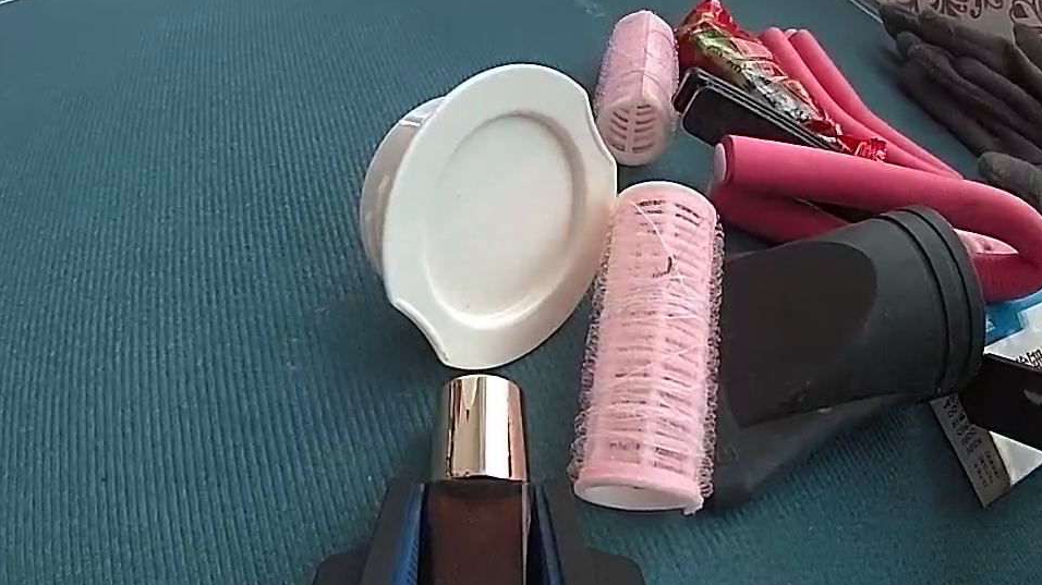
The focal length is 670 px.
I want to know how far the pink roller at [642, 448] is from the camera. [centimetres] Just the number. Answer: 12.1
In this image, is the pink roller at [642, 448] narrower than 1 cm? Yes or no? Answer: No.
